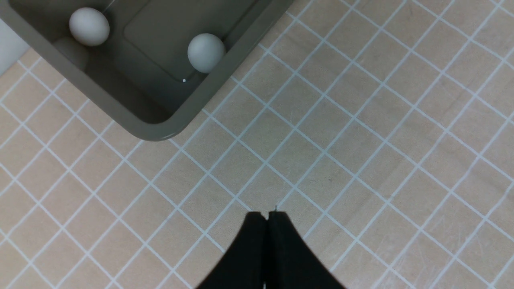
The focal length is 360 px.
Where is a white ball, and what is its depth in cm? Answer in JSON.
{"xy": [88, 20], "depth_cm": 38.2}
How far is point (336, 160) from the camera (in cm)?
37.1
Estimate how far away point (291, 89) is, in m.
0.389
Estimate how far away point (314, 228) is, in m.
0.361
